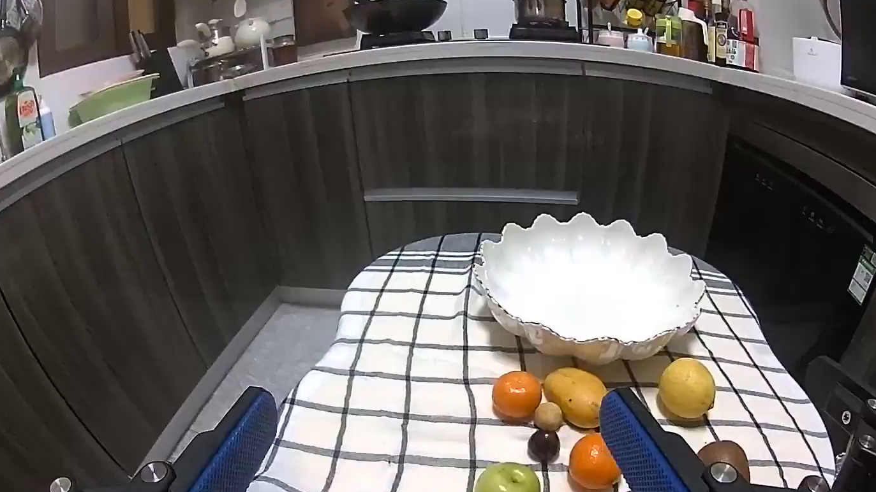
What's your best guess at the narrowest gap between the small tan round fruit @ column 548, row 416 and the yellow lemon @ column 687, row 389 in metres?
0.101 m
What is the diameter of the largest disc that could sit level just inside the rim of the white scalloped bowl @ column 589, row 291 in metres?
0.267 m
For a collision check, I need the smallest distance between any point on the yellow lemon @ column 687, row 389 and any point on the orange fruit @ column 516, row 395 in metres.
0.119 m
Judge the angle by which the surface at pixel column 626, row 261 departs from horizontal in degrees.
47°
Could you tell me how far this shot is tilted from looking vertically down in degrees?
64°
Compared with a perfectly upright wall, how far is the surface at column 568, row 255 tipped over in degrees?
46°
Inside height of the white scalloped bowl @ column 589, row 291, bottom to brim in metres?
0.061 m
